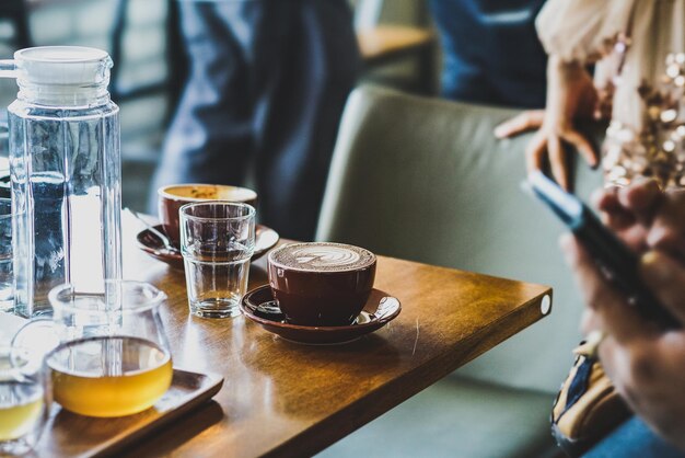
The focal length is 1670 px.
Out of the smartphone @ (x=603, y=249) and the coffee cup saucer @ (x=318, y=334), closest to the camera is the smartphone.
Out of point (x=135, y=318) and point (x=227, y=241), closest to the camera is point (x=135, y=318).
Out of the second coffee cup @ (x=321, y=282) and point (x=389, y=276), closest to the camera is the second coffee cup @ (x=321, y=282).
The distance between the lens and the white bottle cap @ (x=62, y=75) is 1.45 meters.
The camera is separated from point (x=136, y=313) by 1.30 meters.
